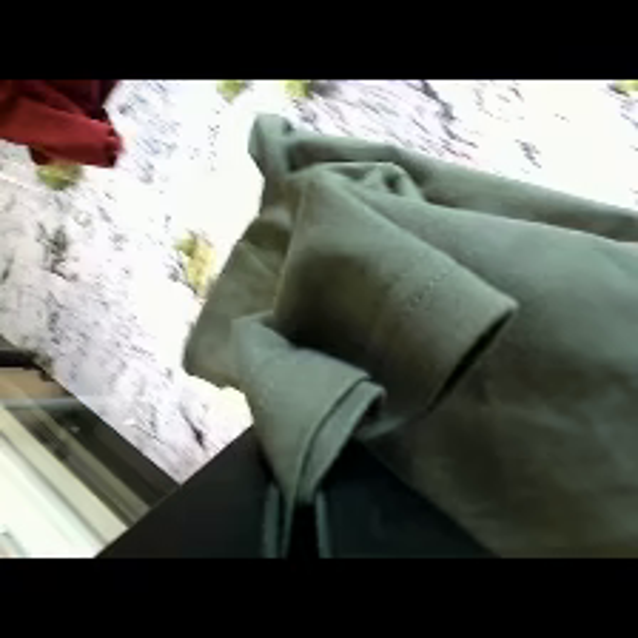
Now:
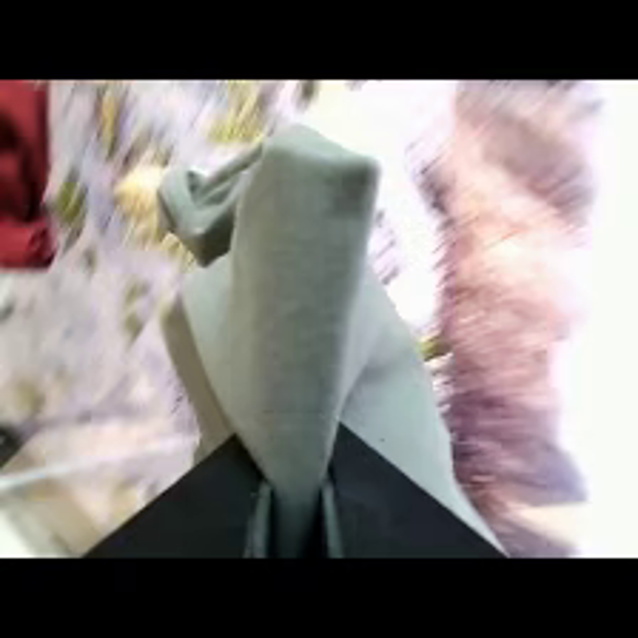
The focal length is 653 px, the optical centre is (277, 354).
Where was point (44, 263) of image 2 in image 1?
[117, 159]
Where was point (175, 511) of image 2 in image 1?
on the gripper
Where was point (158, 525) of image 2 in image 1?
on the gripper
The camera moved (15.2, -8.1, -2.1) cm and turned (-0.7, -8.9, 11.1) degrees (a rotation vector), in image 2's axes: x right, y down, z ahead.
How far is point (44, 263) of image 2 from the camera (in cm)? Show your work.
In image 1: (117, 159)
Lens distortion: small
Corrected for the turn = (117, 159) rotated by (0.7, 8.9, -11.1) degrees = (186, 180)
Parallax in x = 186 - 44 = 142 px
Pixels from centre = 186 - 277 = -91 px
Depth = (focal length * move right - pixels from centre * move ahead) / parallax = (653 * 15.2 - (-91) * (-2.1)) / 142 = (9925.6 - 191.1) / 142 = 9734.5 / 142 = 68.6 cm
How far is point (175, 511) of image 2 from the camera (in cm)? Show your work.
In image 1: it moves with the camera, so can't triangulate
Estimated depth ~ 11.0 cm
